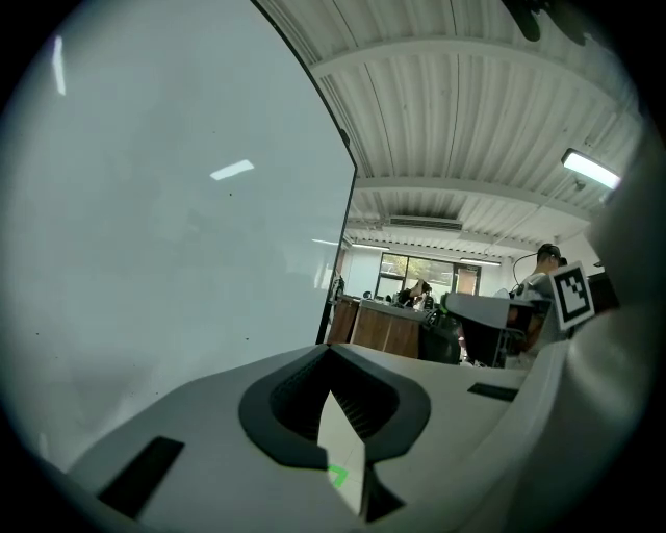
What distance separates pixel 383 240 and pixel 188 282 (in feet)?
15.505

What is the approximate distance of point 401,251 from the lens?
4.372 meters

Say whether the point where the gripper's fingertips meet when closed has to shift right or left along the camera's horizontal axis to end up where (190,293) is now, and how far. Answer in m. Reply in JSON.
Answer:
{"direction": "left", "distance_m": 0.197}

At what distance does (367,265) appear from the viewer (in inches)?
186.08

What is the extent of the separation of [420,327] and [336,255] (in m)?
0.903

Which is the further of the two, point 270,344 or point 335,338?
point 335,338

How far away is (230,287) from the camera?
0.741 feet

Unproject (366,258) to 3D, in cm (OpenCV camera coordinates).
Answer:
(109.4, -15.7, 478.1)

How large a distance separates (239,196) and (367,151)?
2.183m

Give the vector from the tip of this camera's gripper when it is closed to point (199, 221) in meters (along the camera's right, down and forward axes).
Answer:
(-0.181, -0.109, 0.057)

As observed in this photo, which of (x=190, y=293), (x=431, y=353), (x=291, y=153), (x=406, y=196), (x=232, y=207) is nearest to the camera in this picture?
(x=190, y=293)

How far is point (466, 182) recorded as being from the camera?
1656 mm

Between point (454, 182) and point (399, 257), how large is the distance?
2.991 meters

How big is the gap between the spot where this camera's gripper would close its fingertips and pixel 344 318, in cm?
182.8

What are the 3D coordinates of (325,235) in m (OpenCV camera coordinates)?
(-0.019, -0.086, 0.475)

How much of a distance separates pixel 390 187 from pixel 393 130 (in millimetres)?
887

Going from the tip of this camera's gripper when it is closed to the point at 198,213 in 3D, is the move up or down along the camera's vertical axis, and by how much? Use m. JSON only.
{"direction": "up", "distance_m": 0.118}

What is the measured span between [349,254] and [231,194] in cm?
480.2

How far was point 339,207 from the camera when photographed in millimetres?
532

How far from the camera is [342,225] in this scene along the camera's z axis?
1.898ft

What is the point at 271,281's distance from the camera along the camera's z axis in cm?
30.8

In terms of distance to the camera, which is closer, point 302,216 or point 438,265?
point 302,216

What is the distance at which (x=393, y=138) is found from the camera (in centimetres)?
148.5

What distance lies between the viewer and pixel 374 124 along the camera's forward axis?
1.361 m

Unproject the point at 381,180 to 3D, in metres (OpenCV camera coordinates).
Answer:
(0.775, -1.292, 2.215)

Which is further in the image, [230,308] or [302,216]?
[302,216]

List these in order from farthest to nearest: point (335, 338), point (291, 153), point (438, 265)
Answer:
1. point (438, 265)
2. point (335, 338)
3. point (291, 153)
